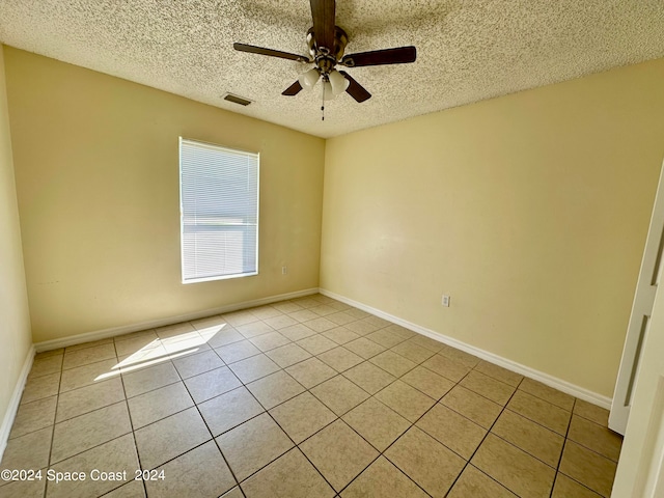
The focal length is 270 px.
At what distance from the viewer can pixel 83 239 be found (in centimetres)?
244

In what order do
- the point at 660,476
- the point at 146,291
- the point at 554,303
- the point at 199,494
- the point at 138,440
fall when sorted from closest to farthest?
the point at 660,476 → the point at 199,494 → the point at 138,440 → the point at 554,303 → the point at 146,291

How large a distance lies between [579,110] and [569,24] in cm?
74

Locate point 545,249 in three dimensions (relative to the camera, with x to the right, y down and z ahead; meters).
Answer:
(1.78, 0.00, 2.22)

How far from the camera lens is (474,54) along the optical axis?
1.87m

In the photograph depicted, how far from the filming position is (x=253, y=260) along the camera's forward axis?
3.70 meters

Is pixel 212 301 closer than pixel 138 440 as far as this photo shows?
No

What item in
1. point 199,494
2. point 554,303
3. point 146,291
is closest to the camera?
point 199,494

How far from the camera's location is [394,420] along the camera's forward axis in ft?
5.85

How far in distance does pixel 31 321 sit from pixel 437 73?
13.1 feet

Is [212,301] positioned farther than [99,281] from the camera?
Yes

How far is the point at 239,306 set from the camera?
3.58 meters

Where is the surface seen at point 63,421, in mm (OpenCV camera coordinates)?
(-1661, 1070, 1644)

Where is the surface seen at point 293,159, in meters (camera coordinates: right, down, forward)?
(-0.56, -1.30, 3.85)

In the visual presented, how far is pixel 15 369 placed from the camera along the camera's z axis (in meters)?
1.80

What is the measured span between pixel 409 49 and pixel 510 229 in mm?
1770

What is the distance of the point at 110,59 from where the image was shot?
2156mm

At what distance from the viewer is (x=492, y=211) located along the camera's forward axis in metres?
2.51

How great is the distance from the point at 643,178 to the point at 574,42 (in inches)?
40.4

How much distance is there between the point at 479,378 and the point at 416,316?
953mm

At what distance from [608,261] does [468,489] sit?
1.85 metres

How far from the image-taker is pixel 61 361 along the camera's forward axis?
2.25 metres
